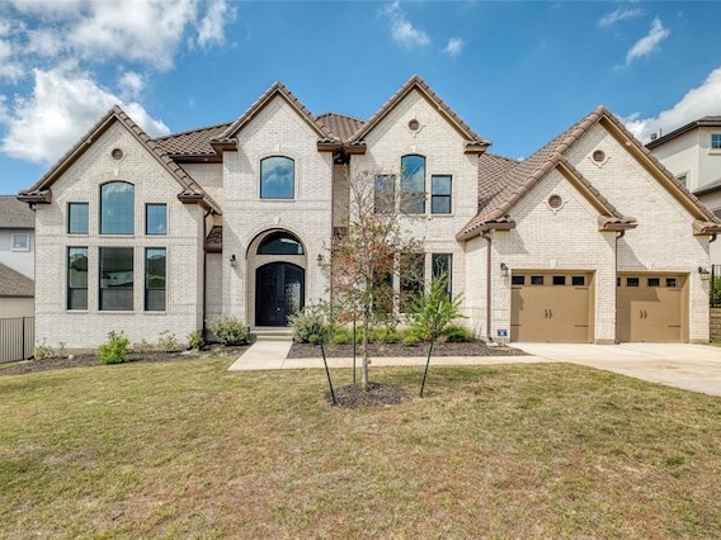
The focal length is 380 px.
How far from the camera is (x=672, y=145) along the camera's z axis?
2697cm

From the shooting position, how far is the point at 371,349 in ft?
39.2

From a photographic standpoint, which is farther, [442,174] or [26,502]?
[442,174]

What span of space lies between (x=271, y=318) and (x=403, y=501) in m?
12.0

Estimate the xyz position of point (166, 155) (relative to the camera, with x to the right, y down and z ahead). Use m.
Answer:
(-7.29, -4.33, 14.36)

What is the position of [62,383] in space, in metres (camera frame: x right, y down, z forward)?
(-7.03, 2.69, 9.07)

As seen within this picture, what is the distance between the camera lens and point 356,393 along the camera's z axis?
687 cm

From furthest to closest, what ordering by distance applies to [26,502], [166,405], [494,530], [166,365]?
[166,365] → [166,405] → [26,502] → [494,530]

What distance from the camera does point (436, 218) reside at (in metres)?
14.8

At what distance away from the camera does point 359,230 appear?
259 inches

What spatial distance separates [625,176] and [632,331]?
19.2ft

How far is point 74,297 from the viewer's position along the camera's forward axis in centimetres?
1369

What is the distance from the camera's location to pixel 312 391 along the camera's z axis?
730 cm

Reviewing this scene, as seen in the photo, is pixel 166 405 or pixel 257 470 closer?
pixel 257 470

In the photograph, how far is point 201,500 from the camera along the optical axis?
393 centimetres

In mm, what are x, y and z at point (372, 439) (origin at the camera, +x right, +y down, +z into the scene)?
(169, 2323, 5142)

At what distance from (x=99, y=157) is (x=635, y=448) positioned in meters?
16.9

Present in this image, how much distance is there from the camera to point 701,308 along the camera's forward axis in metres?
13.3

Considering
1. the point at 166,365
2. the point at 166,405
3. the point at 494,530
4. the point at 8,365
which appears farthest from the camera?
the point at 8,365

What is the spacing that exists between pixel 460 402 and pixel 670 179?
1340 cm

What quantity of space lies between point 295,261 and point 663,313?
13941 millimetres

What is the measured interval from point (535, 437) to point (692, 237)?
13.4 meters
